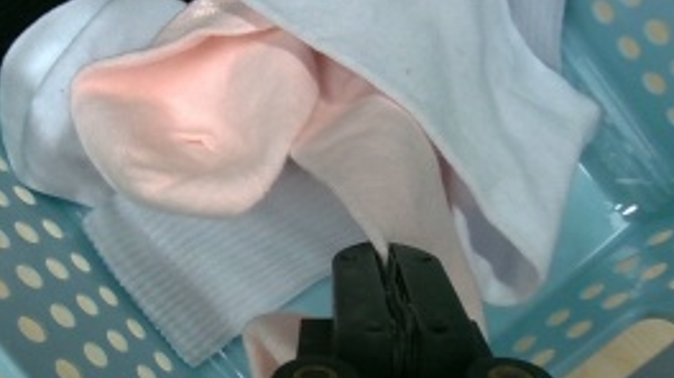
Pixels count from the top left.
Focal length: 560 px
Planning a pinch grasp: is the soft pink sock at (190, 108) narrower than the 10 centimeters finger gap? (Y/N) Y.
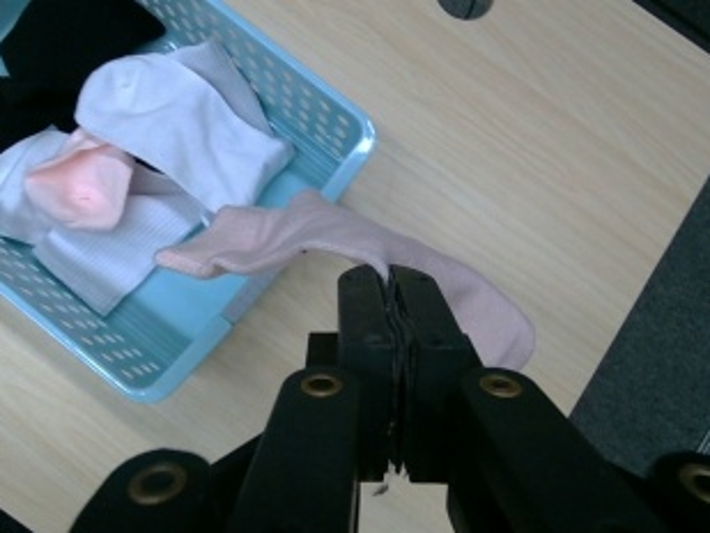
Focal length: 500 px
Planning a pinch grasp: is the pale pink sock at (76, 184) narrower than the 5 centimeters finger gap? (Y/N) N.
